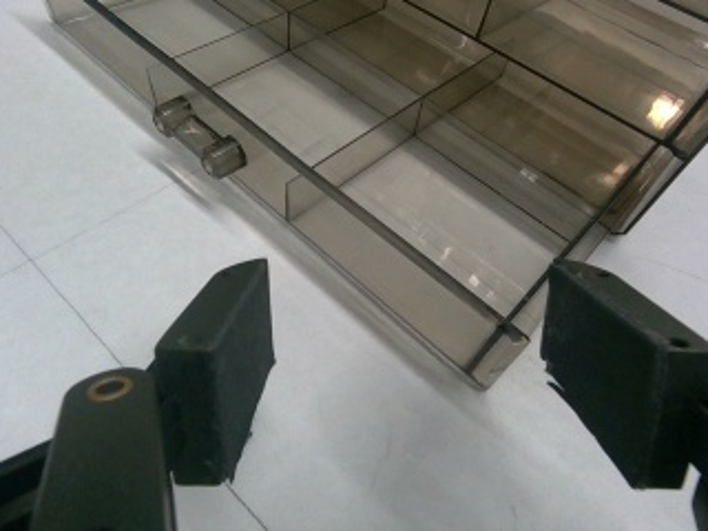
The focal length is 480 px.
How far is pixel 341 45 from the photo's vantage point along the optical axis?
0.221 m

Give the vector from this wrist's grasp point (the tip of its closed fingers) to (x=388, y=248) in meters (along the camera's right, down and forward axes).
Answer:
(-0.002, -0.011, 0.011)

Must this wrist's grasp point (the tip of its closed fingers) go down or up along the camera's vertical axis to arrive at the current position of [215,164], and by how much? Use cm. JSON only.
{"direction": "up", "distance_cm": 3.7}

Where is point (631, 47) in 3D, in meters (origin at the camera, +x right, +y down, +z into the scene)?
(0.082, -0.064, 0.139)

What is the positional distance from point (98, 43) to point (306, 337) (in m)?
0.142

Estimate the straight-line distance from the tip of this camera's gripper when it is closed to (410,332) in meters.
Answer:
0.030

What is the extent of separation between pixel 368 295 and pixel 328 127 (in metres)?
0.079

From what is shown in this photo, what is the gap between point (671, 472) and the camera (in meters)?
0.066

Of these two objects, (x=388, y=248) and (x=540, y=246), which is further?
(x=540, y=246)

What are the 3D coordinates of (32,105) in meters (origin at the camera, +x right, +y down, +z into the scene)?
(-0.117, -0.058, 0.176)

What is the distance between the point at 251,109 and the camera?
189mm

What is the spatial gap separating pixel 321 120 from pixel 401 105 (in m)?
0.036

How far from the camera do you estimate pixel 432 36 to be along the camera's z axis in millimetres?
200

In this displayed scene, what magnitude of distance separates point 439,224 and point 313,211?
4.8 centimetres

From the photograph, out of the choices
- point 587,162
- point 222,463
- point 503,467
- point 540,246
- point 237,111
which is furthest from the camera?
point 587,162

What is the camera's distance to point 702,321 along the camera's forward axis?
0.513 ft

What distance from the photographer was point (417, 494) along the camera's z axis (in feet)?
0.374

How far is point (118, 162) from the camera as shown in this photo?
0.539ft

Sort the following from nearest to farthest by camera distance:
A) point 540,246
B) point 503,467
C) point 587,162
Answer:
1. point 503,467
2. point 540,246
3. point 587,162

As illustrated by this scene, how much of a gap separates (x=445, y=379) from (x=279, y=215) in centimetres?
7.3

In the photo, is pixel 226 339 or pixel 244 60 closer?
pixel 226 339

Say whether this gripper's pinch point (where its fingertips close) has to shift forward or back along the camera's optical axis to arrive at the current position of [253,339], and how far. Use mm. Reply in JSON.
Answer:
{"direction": "back", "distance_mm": 34}

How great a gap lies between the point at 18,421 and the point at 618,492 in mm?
147

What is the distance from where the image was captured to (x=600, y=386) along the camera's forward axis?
0.249 ft

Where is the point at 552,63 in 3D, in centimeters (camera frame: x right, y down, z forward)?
(6.5, -6.7, 15.6)

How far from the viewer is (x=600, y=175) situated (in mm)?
190

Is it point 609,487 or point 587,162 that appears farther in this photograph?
point 587,162
